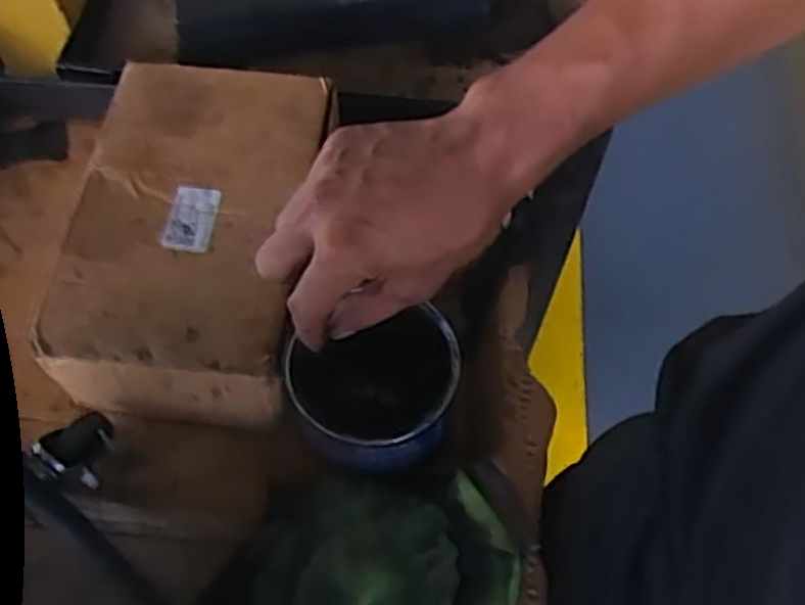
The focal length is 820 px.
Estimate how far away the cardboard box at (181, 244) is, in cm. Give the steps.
Edges: (210, 67), (149, 416)
True span ≈ 25.4 cm
Span in the image = √((210 - 149)² + (416 - 67)²) = 354 px
Depth = focal length × true span / span in the image = 820 × 25.4 / 354 = 58.8 cm
